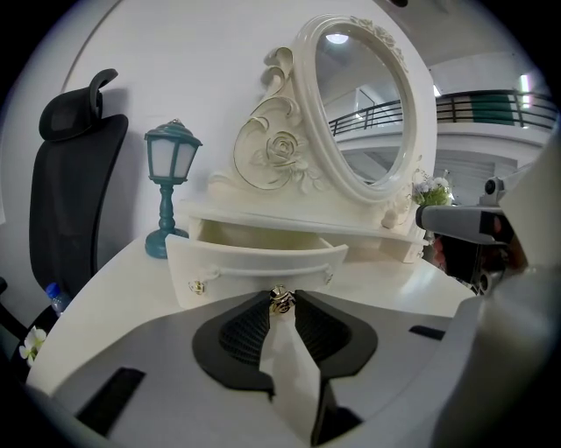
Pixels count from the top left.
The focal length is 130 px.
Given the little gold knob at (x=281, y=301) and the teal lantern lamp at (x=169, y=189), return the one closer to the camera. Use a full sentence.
Depth-wise, of the little gold knob at (x=281, y=301) and the teal lantern lamp at (x=169, y=189), the nearer is the little gold knob.
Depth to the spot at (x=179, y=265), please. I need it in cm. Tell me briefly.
The depth of the spot at (x=179, y=265) is 9.2 centimeters.
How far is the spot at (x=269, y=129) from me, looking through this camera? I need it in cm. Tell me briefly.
The scene depth at the spot at (x=269, y=129) is 21.5 centimeters.
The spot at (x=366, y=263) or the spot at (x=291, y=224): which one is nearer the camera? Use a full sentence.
Measured from the camera, the closer of the spot at (x=366, y=263) and the spot at (x=291, y=224) is the spot at (x=291, y=224).
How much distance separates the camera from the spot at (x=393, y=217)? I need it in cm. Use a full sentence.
Seen from the camera, the spot at (x=393, y=217) lies at a depth of 30.6 centimeters.
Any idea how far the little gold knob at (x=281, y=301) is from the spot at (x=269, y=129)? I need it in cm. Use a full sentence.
The Euclidean distance from the little gold knob at (x=281, y=301) to the spot at (x=269, y=129) measures 26.6 centimeters.
